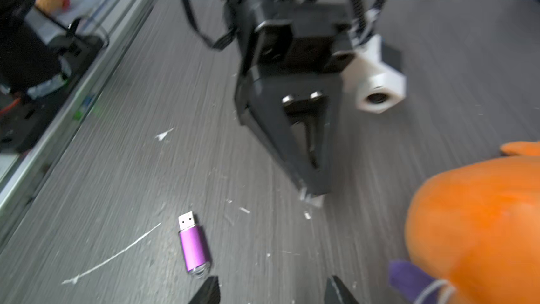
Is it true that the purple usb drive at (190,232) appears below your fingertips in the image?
No.
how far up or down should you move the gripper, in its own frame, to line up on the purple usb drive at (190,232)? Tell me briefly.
Go 41 mm down.
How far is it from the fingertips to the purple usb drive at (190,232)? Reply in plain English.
Straight-line range from the fingertips to the purple usb drive at (190,232): 112 mm.
